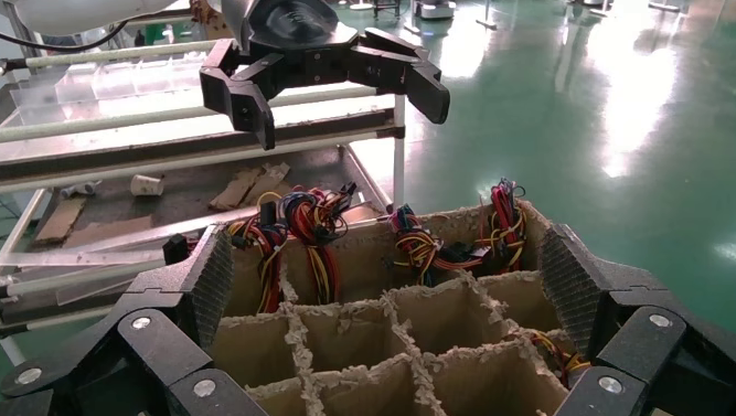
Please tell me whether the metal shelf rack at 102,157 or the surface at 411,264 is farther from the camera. the metal shelf rack at 102,157
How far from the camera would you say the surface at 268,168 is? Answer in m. roughly 1.75 metres
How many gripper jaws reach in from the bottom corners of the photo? Two jaws
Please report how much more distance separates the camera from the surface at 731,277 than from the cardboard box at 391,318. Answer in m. roughly 1.37 metres
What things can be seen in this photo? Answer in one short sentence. Black robot grippers, a divided cardboard box, bundles of coloured wires and a tube-frame rack on a shiny floor.
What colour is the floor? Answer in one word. Green
